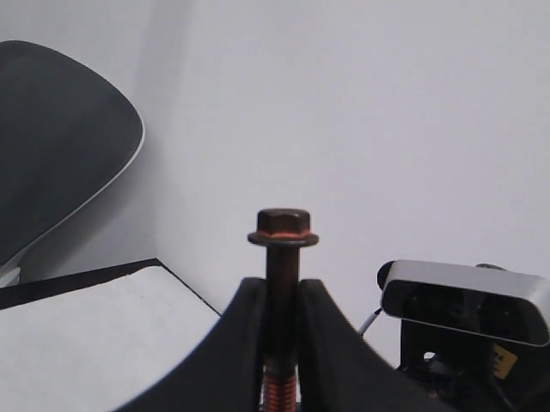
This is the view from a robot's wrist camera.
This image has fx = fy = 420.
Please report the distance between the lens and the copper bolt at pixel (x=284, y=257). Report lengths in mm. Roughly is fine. Around 111 millimetres.
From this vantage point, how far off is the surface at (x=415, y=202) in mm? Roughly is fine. Around 688 millimetres.
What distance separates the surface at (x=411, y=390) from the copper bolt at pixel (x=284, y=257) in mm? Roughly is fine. About 50 millimetres, straight-line.
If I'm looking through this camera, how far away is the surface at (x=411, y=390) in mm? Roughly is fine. I'd say 68 millimetres.
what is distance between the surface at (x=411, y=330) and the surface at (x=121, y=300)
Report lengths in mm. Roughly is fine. Close to 589 millimetres.
